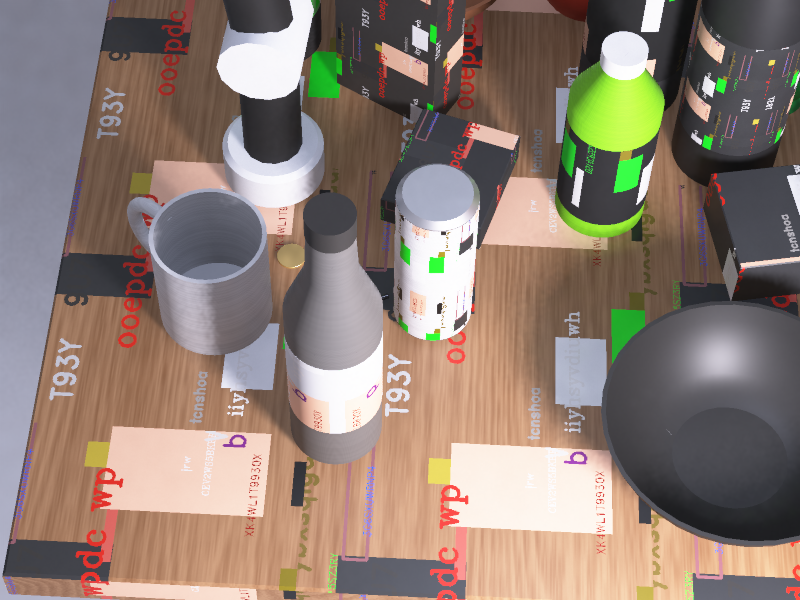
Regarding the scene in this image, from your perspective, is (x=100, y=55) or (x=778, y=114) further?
(x=100, y=55)

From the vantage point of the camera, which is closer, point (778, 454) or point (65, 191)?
point (778, 454)

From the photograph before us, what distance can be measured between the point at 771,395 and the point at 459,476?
0.215m

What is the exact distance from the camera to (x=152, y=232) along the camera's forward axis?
47.04 inches

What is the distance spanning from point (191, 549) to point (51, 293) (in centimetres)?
126.0

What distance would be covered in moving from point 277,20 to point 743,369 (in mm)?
382

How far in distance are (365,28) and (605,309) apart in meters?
0.262

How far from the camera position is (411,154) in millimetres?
1310

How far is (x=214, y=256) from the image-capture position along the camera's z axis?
50.17 inches

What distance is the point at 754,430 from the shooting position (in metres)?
1.211

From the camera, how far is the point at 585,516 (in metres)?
1.179

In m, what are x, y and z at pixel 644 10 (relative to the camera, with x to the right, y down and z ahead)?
(0.168, -0.199, 1.266)

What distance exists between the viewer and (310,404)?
1.142m

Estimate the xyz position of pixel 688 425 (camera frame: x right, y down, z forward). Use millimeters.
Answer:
(190, 82, 1213)

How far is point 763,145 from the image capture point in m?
1.291

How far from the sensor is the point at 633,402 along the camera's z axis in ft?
3.930

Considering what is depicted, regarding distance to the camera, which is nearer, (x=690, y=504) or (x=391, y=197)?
(x=690, y=504)
